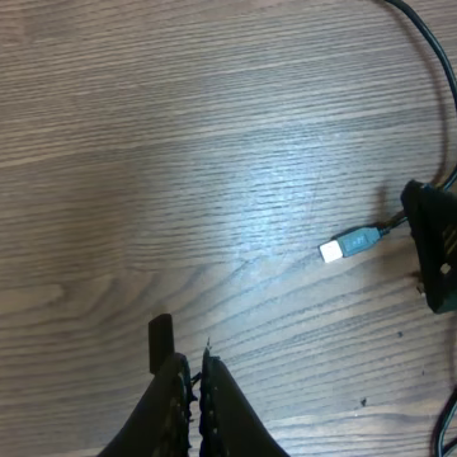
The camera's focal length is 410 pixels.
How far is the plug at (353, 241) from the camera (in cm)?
28.8
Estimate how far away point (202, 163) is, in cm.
29.1
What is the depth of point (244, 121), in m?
0.291
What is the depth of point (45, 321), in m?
0.295
